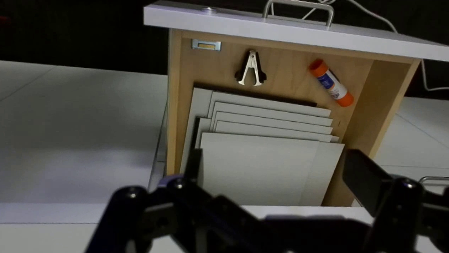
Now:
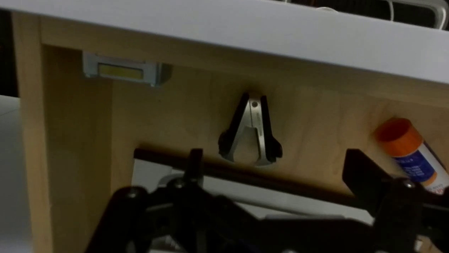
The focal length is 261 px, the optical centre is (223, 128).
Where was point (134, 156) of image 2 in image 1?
[193, 86]
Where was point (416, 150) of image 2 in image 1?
[325, 73]
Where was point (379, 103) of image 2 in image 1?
[310, 52]
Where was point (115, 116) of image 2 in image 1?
[184, 66]
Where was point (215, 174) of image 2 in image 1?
[233, 92]
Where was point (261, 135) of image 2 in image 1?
[256, 71]
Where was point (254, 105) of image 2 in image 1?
[252, 56]
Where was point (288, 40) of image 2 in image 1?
[268, 35]
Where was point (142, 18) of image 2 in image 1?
[225, 30]
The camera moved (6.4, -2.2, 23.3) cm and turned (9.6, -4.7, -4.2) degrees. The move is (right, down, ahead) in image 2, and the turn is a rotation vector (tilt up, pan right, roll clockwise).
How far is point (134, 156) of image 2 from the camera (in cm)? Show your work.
In image 1: (193, 86)
Lens distortion: small
Corrected for the turn = (193, 86) rotated by (-9.6, 4.7, 4.2) degrees = (216, 129)
Shift in x = 216 − 134 = 82 px
Pixels from centre = 216 − 223 = -7 px
Depth = (focal length × move right − pixels from centre × move ahead) / shift = (261 × 6.4 − (-7) × 23.3) / 82 = (1670.4 − (-163.1)) / 82 = 1833.5 / 82 = 22.4 cm
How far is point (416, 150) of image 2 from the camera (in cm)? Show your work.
In image 1: (325, 73)
Lens distortion: small
Corrected for the turn = (325, 73) rotated by (-9.6, 4.7, 4.2) degrees = (351, 125)
Shift in x = 351 − 416 = -65 px
Pixels from centre = 351 − 223 = 128 px
Depth = (focal length × move right − pixels from centre × move ahead) / shift = (261 × 6.4 − 128 × 23.3) / (-65) = (1670.4 − 2982.4) / (-65) = -1312 / (-65) = 20.2 cm
